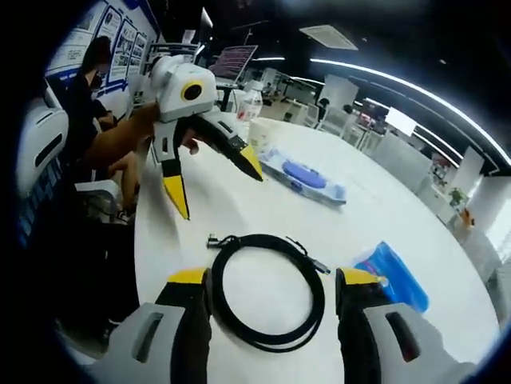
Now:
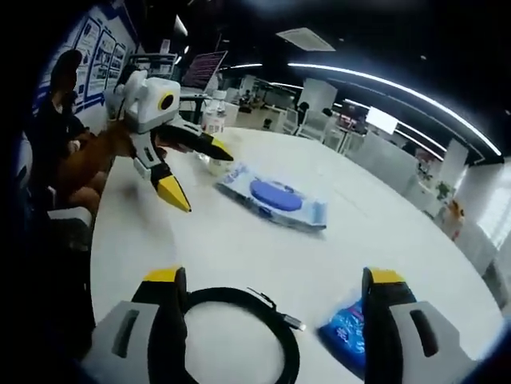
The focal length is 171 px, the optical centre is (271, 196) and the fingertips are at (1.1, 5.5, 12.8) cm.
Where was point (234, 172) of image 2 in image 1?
[268, 153]
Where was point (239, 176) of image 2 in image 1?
[273, 157]
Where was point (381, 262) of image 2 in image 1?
[391, 242]
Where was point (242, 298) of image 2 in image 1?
[277, 242]
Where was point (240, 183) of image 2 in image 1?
[274, 162]
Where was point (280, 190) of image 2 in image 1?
[307, 171]
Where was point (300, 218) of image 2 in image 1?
[325, 193]
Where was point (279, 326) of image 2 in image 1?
[307, 269]
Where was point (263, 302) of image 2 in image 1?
[295, 249]
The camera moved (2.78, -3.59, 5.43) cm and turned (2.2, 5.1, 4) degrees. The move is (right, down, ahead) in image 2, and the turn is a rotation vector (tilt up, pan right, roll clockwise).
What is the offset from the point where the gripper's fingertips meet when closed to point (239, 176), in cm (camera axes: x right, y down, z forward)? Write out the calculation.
Match in image 1: (273, 157)
Lens distortion: too large to triangulate
Depth by eye ≈ 34.6 cm
Right of the camera ≈ -6.7 cm
Down from the camera ≈ -4.1 cm
Offset = (right, down, depth) − fingertips = (-6.7, -4.1, 34.6) − (1.1, 5.5, 12.8) = (-7.8, -9.6, 21.8) cm
Between the fingers? no
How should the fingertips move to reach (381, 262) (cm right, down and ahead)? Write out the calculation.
Match in image 1: (391, 242)
Lens distortion: too large to triangulate
Depth by eye ≈ 26.6 cm
Right of the camera ≈ 21.4 cm
Down from the camera ≈ 12.8 cm
Offset = (right, down, depth) − fingertips = (21.4, 12.8, 26.6) − (1.1, 5.5, 12.8) = (20.3, 7.3, 13.8) cm
Between the fingers? no
